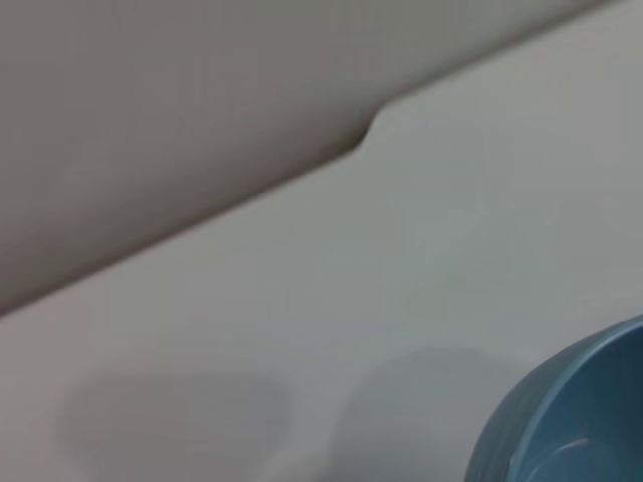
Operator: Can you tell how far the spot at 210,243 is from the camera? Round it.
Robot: Roughly 35cm.
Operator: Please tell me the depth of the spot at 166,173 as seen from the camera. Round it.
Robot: Roughly 37cm.
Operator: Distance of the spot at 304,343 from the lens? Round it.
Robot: Roughly 32cm.
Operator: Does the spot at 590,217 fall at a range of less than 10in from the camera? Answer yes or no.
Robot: No.
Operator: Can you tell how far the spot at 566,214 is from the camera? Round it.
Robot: Roughly 40cm.
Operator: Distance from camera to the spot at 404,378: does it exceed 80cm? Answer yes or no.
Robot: No.
